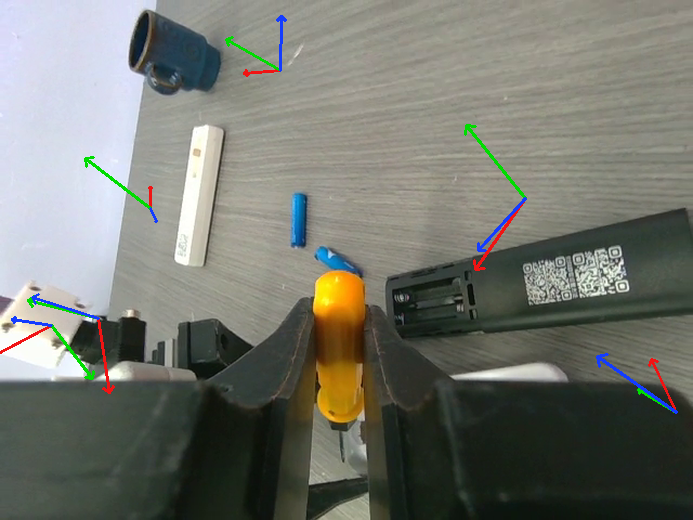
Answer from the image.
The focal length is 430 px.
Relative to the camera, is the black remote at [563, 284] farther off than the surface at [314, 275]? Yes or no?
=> No.
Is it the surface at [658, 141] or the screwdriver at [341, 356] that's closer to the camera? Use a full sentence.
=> Of the surface at [658, 141] and the screwdriver at [341, 356], nearest the camera position is the screwdriver at [341, 356].
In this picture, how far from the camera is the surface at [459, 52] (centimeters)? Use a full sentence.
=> From the lens, the surface at [459, 52] is about 24.7cm away.
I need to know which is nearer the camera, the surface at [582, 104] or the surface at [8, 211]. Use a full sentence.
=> When the surface at [582, 104] and the surface at [8, 211] are compared by distance to the camera, the closer is the surface at [582, 104].
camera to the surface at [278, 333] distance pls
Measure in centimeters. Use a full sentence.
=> The z-distance from the camera to the surface at [278, 333] is 11.0cm.
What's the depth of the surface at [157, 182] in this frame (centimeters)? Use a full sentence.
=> The picture puts the surface at [157, 182] at a depth of 58.1cm.
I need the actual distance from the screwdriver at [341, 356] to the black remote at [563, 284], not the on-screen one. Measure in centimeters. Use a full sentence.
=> A straight line from the screwdriver at [341, 356] to the black remote at [563, 284] would be 10.7cm long.
